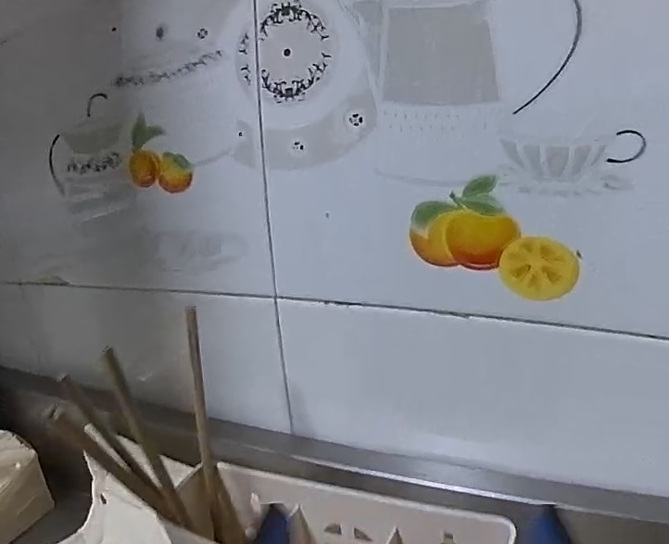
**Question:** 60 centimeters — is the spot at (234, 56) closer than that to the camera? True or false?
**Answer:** True

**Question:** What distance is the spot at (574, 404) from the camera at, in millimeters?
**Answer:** 317 millimeters

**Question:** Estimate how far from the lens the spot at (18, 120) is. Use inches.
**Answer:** 19 inches

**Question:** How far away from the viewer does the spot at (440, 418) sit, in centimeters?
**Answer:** 36 centimeters

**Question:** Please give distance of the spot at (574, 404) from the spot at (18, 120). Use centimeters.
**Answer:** 53 centimeters

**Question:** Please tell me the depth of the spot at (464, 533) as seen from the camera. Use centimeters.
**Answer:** 27 centimeters

